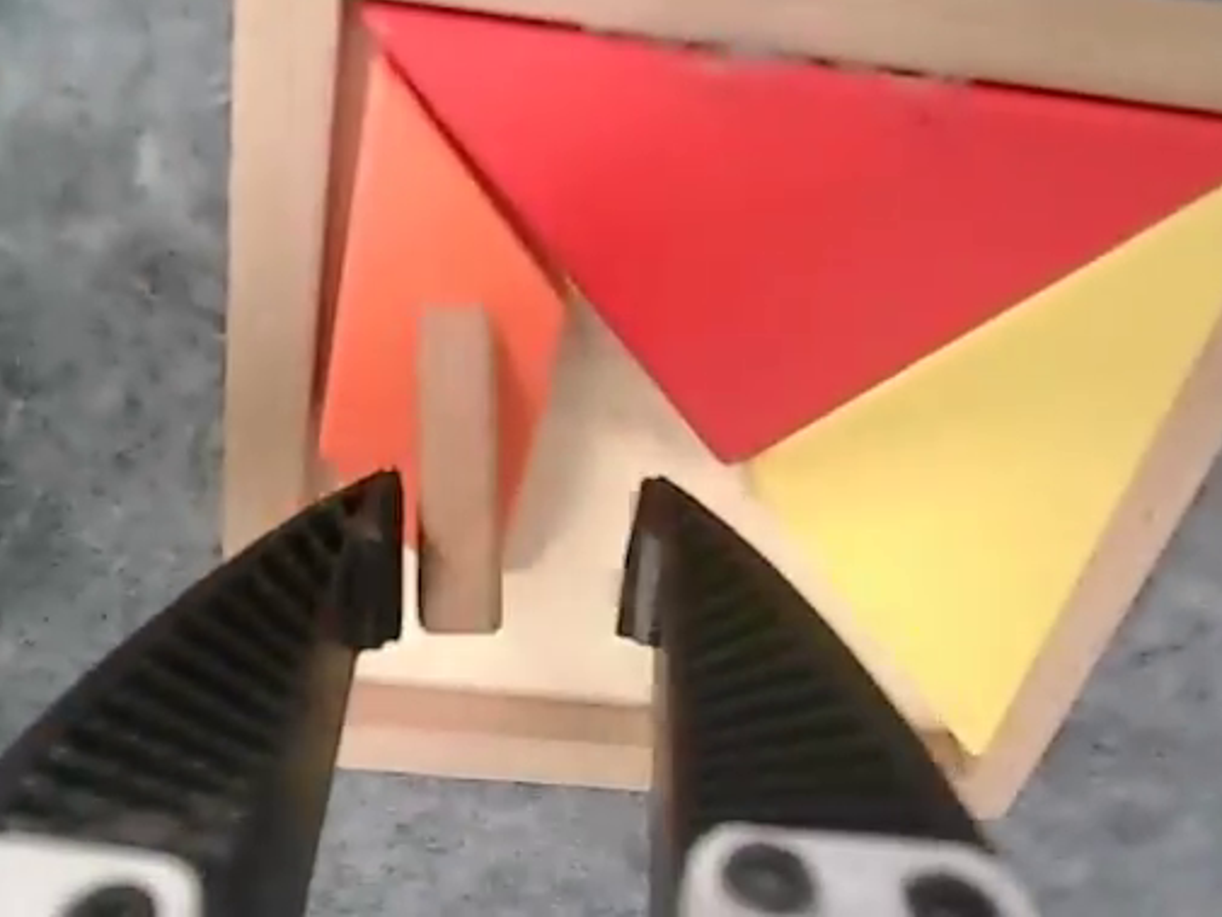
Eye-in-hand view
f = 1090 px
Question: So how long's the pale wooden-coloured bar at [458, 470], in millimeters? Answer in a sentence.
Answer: Lengthwise, the pale wooden-coloured bar at [458, 470] comes in at around 38 millimeters.

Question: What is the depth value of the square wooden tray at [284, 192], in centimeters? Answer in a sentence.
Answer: Relative to the camera, the square wooden tray at [284, 192] sits at a depth of 11.8 centimeters.

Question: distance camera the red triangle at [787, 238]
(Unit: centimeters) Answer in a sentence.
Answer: From where the picture was taken, the red triangle at [787, 238] is about 11.7 centimeters away.

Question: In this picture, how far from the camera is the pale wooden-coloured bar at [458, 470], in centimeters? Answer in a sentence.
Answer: Seen from the camera, the pale wooden-coloured bar at [458, 470] lies at a depth of 12.4 centimeters.

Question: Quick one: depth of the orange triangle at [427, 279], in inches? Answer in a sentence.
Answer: The depth of the orange triangle at [427, 279] is 4.8 inches.

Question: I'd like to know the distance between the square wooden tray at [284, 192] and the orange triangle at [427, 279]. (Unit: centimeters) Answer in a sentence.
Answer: A straight line from the square wooden tray at [284, 192] to the orange triangle at [427, 279] would be 1.8 centimeters long.

